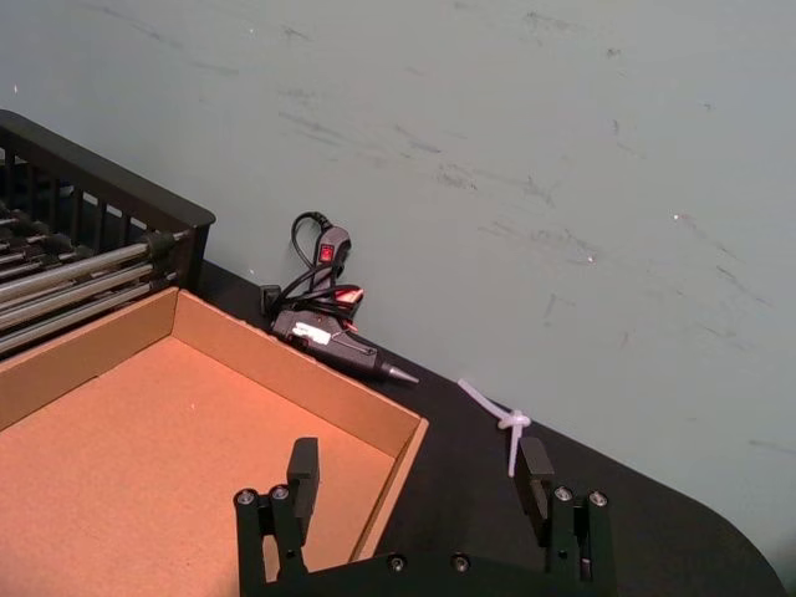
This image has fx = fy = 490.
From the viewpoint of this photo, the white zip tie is 38.3 centimetres away.
